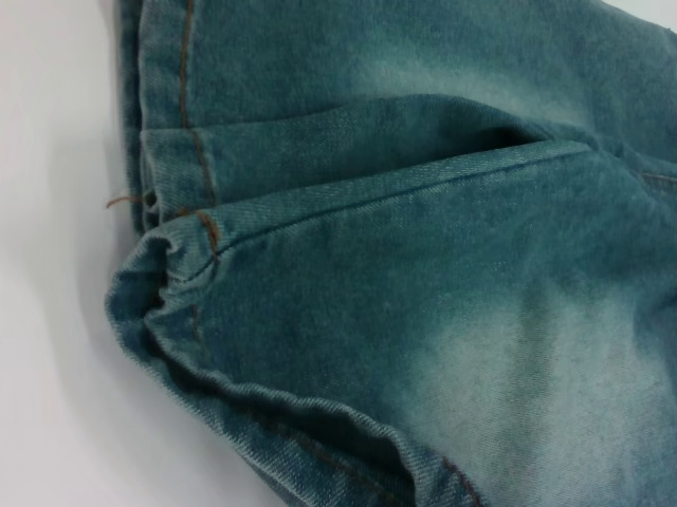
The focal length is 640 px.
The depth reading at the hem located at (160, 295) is 7.1 inches.
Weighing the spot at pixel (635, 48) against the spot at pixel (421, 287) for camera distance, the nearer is the spot at pixel (421, 287).
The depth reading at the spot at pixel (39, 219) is 7.0 inches.
